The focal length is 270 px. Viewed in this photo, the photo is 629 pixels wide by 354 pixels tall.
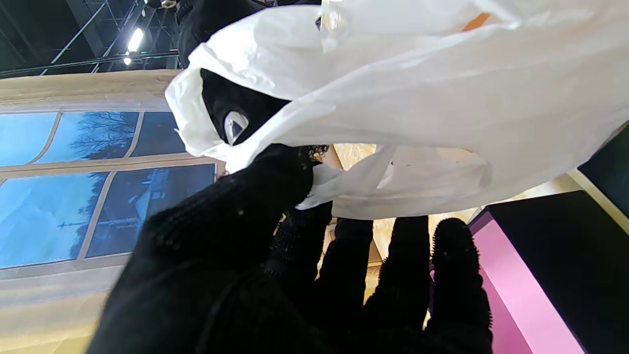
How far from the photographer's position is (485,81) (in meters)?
0.087

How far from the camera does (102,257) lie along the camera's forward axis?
0.491 m

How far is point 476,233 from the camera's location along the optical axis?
0.195 m

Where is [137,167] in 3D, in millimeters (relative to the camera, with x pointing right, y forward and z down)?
(-438, 673, -34)

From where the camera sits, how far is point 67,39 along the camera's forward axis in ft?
10.997

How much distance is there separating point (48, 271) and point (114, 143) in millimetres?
391

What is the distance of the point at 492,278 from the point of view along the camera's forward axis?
0.258 m

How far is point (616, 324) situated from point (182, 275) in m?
0.186

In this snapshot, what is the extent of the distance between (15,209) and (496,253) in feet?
2.780

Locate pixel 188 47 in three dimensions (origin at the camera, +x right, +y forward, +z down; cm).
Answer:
(-7.3, 15.8, -7.9)

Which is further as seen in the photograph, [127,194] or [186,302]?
[127,194]

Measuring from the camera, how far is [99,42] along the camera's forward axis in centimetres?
342.9

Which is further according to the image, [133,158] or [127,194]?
[133,158]

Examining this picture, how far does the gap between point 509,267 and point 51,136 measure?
3.441ft

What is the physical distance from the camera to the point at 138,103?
0.895m

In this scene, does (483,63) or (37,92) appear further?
(37,92)

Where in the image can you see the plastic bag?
[442, 98]

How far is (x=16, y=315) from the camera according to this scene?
407mm
